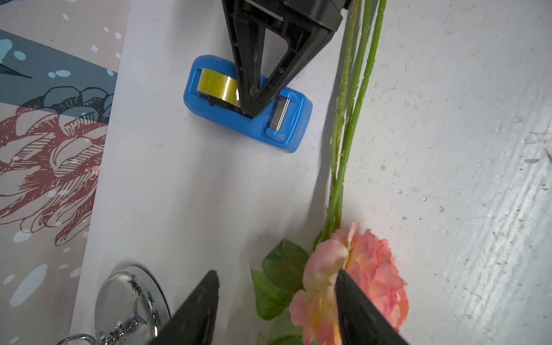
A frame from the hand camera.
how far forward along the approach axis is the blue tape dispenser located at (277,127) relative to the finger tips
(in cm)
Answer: 9.2
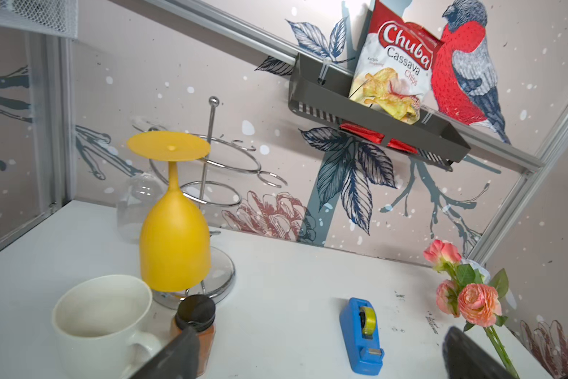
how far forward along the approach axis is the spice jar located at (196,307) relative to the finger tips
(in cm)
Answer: 14.5
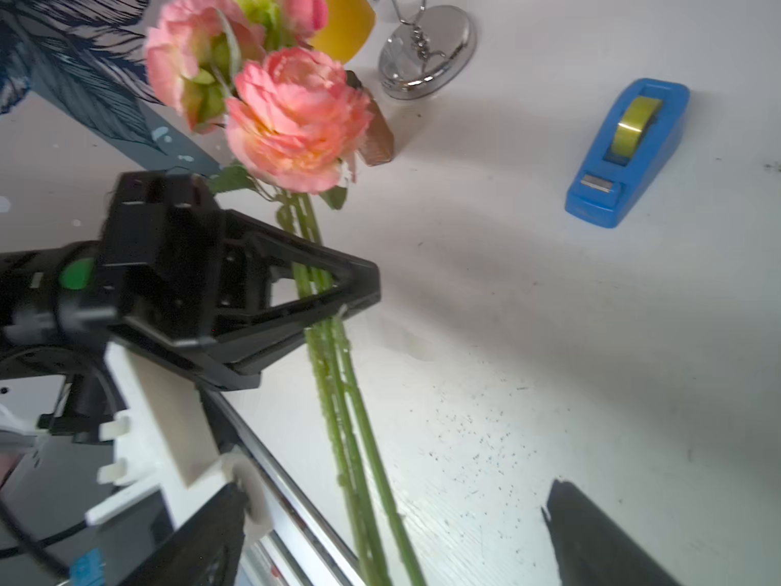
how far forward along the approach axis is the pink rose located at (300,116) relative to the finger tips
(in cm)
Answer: 11.7
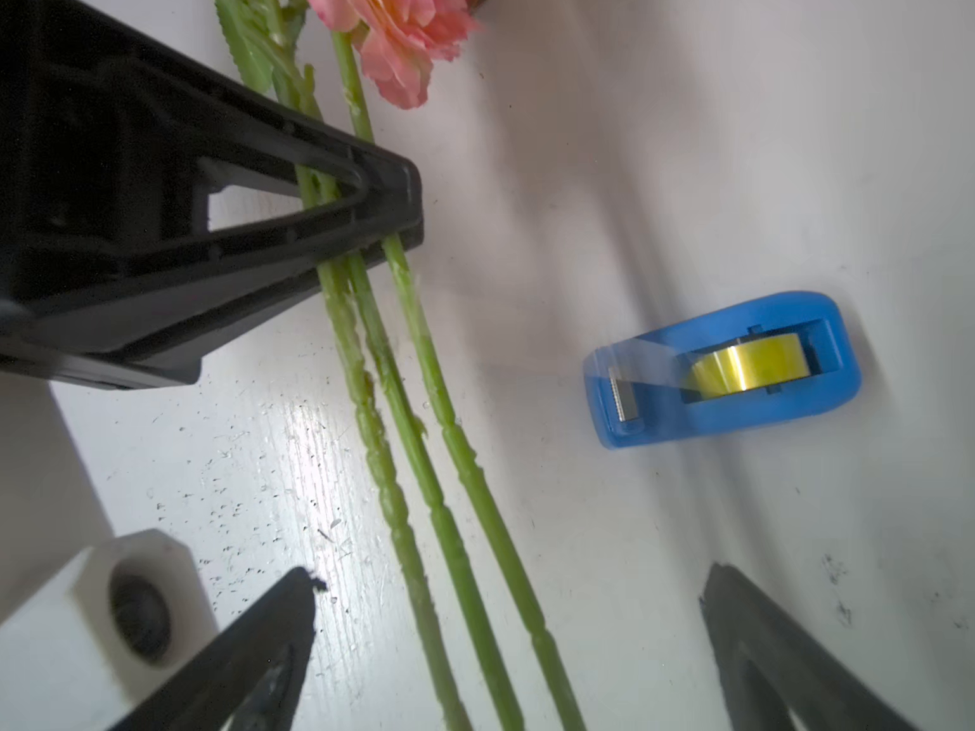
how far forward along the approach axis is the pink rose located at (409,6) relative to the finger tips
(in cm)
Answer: 7.4
